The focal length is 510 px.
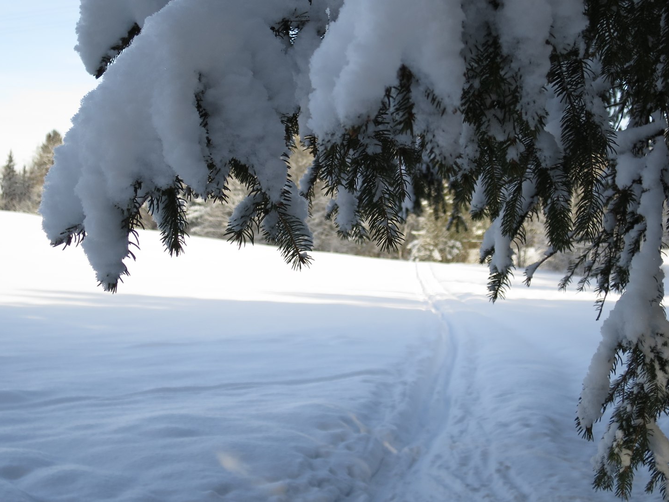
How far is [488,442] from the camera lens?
13.4 ft

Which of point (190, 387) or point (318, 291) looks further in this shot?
point (318, 291)

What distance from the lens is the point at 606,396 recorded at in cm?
202

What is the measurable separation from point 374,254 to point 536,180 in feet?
124

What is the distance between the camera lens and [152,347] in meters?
6.98

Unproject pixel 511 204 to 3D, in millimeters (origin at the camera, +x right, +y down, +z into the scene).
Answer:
(697, -184, 1964)

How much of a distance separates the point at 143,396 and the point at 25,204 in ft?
163

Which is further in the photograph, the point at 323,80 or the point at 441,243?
the point at 441,243

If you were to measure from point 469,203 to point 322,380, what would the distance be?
4.02m

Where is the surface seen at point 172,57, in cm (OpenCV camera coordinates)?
(-43, -51, 141)

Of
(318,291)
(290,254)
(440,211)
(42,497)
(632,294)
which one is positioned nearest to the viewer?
(290,254)

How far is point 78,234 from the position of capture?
5.16ft

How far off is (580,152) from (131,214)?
1.57m

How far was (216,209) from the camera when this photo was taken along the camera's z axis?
1440 inches

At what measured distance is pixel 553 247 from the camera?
2.18m

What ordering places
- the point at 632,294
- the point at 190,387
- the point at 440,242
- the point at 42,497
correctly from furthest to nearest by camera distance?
1. the point at 440,242
2. the point at 190,387
3. the point at 42,497
4. the point at 632,294

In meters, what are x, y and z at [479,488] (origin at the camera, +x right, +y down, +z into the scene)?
(0.99, 1.61, 3.40)

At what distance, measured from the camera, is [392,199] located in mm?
1679

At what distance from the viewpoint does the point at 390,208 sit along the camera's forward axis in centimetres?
169

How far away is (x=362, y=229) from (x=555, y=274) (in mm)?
26526

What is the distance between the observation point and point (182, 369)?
5.90m

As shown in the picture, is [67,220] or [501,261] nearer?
[67,220]

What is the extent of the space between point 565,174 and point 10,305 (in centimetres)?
1080
